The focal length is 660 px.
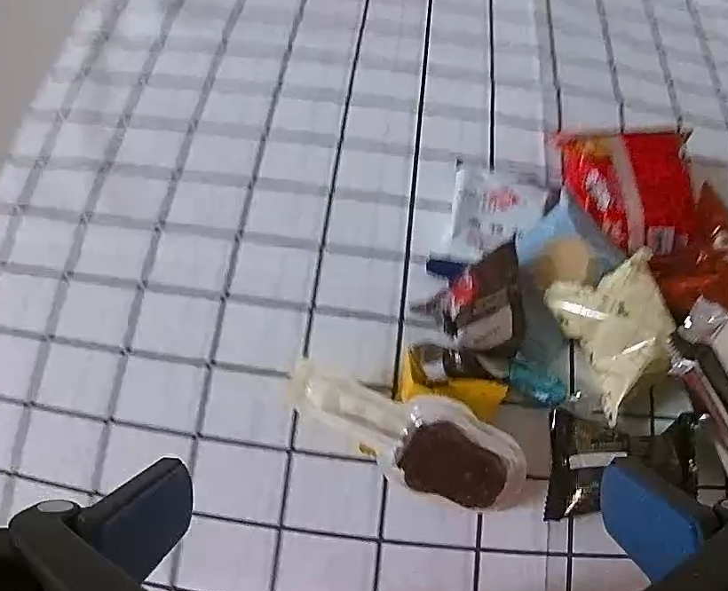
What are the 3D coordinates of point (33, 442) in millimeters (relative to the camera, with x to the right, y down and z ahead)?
(-170, 74, 304)

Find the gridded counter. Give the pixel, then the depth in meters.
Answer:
(226, 177), 0.383 meters

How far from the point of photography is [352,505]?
0.994 ft

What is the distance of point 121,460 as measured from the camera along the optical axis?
305 millimetres

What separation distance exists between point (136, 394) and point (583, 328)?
22.9cm

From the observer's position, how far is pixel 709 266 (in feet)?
1.078

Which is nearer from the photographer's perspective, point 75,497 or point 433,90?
point 75,497

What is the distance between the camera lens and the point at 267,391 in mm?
326

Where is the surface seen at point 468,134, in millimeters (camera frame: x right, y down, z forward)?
(66, -103, 410)

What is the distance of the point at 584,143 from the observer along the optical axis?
37.1 cm

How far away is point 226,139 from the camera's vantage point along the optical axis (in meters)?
0.396

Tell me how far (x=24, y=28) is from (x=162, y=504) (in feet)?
1.529

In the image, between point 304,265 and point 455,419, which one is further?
point 304,265

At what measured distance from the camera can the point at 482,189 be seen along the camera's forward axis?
371 millimetres

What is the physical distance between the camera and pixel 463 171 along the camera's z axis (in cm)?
37.8

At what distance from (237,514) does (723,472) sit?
0.258 m

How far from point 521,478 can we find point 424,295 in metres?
0.112

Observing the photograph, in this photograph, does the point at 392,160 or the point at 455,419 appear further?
the point at 392,160
